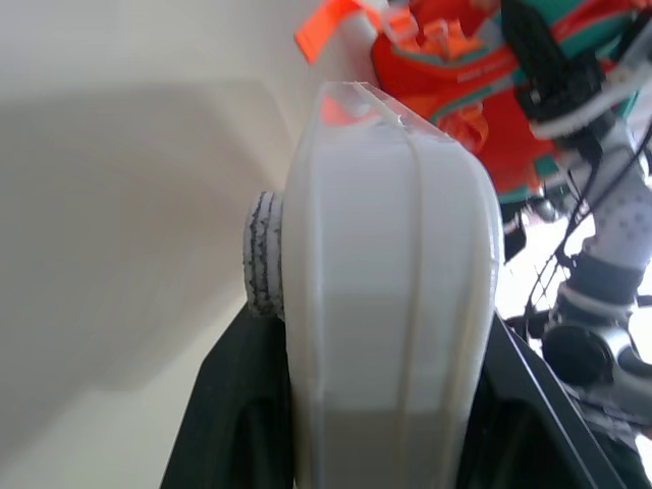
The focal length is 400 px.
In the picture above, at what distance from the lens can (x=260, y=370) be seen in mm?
61

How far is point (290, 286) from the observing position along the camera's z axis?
2.27 inches

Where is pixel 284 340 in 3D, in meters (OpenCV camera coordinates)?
(-0.007, 0.016, 0.067)

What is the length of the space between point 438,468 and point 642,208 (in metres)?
0.37

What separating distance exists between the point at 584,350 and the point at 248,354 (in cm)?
39.7

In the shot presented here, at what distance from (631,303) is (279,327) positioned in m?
0.40

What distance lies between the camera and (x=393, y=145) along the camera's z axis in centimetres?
6.2

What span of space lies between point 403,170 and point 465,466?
4.6cm

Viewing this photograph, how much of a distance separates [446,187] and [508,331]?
0.03 meters

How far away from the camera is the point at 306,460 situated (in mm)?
62

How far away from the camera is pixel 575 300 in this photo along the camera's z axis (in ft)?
1.20

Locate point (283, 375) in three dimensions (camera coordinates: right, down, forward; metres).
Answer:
(-0.007, 0.020, 0.062)

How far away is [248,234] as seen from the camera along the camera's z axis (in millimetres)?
66

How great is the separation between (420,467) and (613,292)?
37.7 cm

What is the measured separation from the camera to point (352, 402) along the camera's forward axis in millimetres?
57

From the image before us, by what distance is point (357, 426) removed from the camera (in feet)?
0.19

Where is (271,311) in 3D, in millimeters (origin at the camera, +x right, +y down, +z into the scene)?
(-9, 11, 67)

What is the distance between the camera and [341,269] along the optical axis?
0.181 ft
